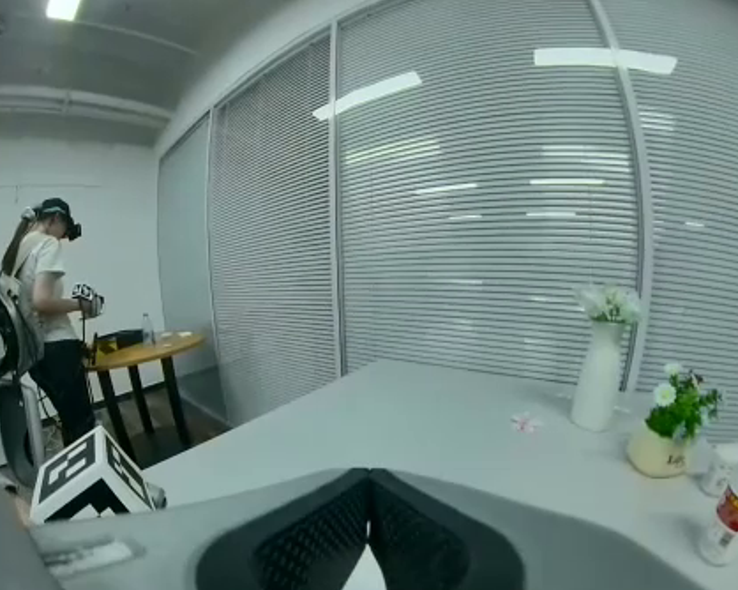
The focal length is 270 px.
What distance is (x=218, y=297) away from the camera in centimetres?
168.9

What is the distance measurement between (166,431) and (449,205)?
2418mm

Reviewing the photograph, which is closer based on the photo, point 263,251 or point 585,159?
point 585,159

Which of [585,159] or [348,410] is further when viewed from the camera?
[585,159]

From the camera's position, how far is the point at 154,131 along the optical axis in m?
2.21

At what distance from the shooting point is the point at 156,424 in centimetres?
170.6

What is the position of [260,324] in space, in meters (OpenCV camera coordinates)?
(-0.626, 0.159, 1.467)

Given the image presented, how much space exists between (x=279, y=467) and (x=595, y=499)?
0.52 meters

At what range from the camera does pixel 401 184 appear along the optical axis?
3.280 ft

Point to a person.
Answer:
(43,325)

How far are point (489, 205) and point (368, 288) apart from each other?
55.5cm

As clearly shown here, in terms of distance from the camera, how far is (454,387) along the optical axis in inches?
29.18

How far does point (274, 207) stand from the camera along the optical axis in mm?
1349

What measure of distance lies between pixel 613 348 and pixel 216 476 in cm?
80.8

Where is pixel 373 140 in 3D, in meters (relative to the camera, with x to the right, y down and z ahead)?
(0.017, -0.642, 1.049)

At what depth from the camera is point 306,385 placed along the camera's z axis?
1316 millimetres

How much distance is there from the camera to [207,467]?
0.38 m
